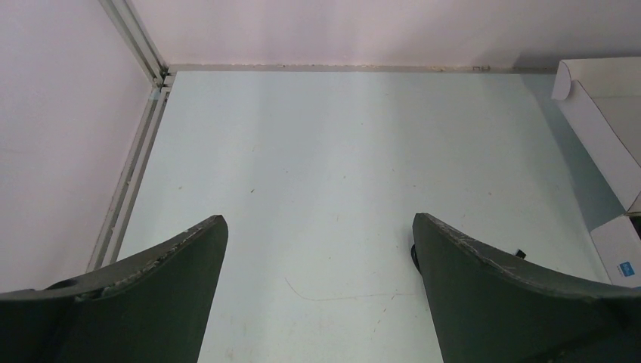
- Okay, pixel (x=102, y=149) versus pixel (x=165, y=254): which one's closer to the camera?
A: pixel (x=165, y=254)
B: pixel (x=102, y=149)
- A
- Let me know whether pixel (x=261, y=167) is farther from the camera than 840 millimeters.
A: No
B: Yes
- A
- Checking: how far is pixel (x=110, y=259) from my camera right now?
A: 319 millimeters
B: 227 millimeters
C: 450 millimeters
- C
